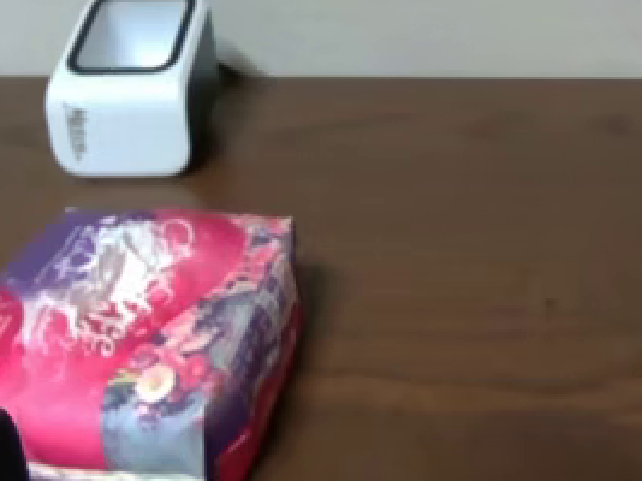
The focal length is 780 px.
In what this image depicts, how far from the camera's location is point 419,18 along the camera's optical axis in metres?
0.572

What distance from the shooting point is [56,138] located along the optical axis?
0.493 metres

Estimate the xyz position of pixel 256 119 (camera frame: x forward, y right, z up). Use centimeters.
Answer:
(56.1, -4.5, 8.7)

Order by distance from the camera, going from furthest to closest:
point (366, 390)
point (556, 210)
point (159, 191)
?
1. point (159, 191)
2. point (556, 210)
3. point (366, 390)

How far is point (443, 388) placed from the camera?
1.085 feet

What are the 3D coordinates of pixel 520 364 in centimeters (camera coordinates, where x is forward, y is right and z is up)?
(33.7, 8.8, -5.4)

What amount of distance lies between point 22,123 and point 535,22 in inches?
15.09

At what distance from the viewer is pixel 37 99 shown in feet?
2.056

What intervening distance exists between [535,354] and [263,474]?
127mm

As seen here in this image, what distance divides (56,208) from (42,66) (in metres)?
0.225

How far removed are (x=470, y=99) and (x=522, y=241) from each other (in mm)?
180

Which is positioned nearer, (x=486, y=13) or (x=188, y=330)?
(x=188, y=330)

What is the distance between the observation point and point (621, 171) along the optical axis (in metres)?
0.459

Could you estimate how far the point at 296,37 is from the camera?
23.67 inches

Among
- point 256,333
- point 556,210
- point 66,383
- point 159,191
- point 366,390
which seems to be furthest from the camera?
point 159,191

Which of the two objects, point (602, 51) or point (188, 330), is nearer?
point (188, 330)

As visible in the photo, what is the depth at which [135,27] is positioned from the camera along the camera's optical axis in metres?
0.513

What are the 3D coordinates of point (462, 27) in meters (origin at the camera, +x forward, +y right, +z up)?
(0.570, 0.107, 0.160)

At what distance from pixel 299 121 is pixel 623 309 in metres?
0.279

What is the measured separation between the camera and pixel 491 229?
1.385ft

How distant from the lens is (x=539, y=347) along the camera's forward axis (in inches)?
13.55

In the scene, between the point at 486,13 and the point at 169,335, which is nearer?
the point at 169,335

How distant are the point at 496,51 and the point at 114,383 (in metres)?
0.409
